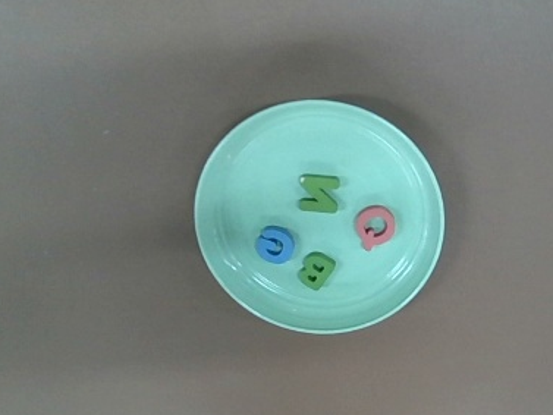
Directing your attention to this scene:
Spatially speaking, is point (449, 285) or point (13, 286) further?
point (13, 286)

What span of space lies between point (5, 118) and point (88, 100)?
74 mm

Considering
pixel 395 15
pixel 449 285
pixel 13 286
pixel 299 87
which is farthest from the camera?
pixel 13 286

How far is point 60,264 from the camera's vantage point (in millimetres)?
534

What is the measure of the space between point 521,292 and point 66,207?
0.398 metres

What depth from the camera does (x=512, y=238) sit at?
45.0 cm

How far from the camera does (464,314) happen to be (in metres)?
0.481

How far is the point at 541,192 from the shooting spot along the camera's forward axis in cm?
43.4

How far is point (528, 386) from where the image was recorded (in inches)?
19.42

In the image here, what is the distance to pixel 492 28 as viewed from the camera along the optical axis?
0.402m

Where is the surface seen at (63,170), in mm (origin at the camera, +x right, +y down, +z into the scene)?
(-175, -29, 501)

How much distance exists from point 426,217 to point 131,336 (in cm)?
29.8

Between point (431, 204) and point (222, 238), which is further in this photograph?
point (222, 238)

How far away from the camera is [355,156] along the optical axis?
44.8 cm

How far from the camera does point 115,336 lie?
551mm

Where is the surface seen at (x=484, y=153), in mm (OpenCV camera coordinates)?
(163, -43, 432)

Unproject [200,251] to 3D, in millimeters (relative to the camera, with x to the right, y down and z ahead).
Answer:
(-65, 39, 505)

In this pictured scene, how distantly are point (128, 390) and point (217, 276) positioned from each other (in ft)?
0.600

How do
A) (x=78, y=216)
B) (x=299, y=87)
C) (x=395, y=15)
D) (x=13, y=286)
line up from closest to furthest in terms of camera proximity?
(x=395, y=15)
(x=299, y=87)
(x=78, y=216)
(x=13, y=286)

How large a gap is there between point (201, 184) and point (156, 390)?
23.5 cm

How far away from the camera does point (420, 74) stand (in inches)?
16.63

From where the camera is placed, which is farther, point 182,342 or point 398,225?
point 182,342

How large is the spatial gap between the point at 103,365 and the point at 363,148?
1.089ft
